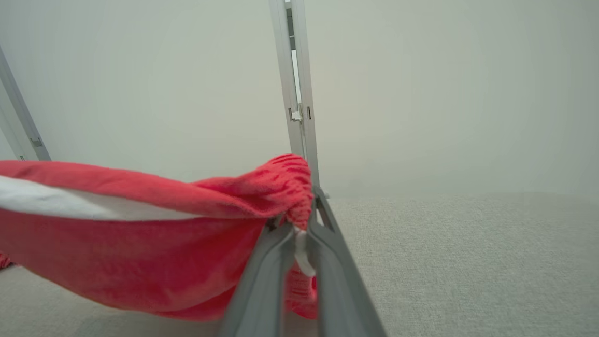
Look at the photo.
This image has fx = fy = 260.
- viewer distance to point <469, 190>: 70.8 cm.
- which nearer point <114, 56> vs point <414, 228>: Point <414, 228>.
- measured depth of point <108, 129>: 83.7 cm.
- camera range to point <511, 297>: 24.4 cm.
